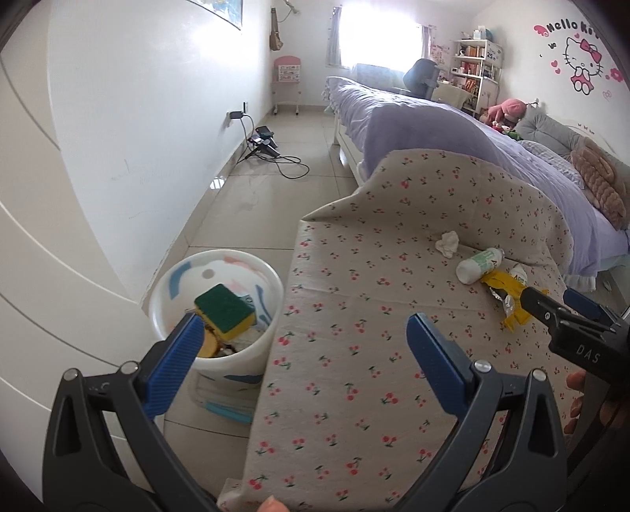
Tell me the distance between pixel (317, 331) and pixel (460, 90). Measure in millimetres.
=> Estimated: 3359 mm.
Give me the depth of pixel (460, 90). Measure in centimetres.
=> Pixel (460, 90) sits about 208.3 cm away.
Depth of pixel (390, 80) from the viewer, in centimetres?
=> The depth is 208.0 cm.
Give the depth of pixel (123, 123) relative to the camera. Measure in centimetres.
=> I'd estimate 39.2 cm.
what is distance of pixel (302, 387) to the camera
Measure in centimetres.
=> Somewhere near 20.8 cm.
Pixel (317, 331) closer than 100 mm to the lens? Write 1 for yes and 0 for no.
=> 0
